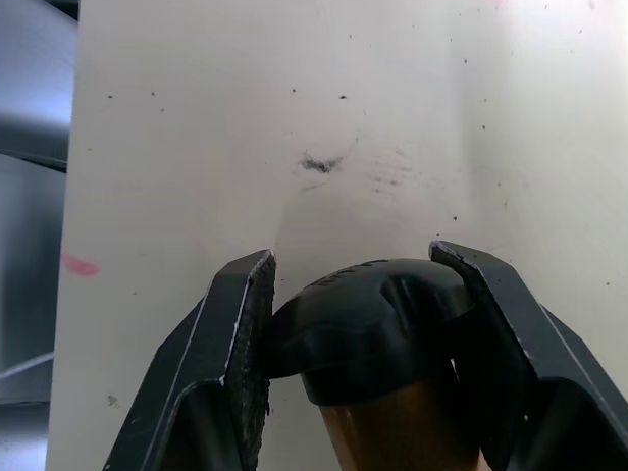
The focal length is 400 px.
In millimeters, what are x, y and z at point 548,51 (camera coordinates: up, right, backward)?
(59, 75, -126)

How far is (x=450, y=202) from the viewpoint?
0.380ft

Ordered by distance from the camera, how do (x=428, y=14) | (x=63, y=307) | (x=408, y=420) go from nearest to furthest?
1. (x=408, y=420)
2. (x=63, y=307)
3. (x=428, y=14)

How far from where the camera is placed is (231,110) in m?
0.116

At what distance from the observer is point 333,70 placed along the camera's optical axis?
12.0 cm

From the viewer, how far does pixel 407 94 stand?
4.74 inches

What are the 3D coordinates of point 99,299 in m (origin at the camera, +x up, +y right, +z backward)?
(-0.017, -0.056, -0.103)

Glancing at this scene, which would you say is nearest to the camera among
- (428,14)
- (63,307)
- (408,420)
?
(408,420)

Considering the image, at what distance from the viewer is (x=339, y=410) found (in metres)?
0.072

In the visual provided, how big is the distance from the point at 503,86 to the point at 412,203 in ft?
0.159

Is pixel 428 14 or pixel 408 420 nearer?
pixel 408 420

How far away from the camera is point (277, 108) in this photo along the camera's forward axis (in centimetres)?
11.7

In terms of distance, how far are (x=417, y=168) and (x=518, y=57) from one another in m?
0.051

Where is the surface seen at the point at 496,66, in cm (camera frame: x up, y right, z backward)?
(5.3, 5.7, -12.4)

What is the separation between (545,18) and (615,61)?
2.6cm

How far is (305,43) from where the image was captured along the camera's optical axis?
0.121 meters

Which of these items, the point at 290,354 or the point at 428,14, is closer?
the point at 290,354

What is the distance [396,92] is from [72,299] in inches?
4.22

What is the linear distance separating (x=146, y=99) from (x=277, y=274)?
64 mm

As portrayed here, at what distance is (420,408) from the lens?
0.233 ft

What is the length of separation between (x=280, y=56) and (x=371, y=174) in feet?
0.148

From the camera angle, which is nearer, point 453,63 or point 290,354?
point 290,354

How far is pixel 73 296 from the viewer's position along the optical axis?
0.336 ft
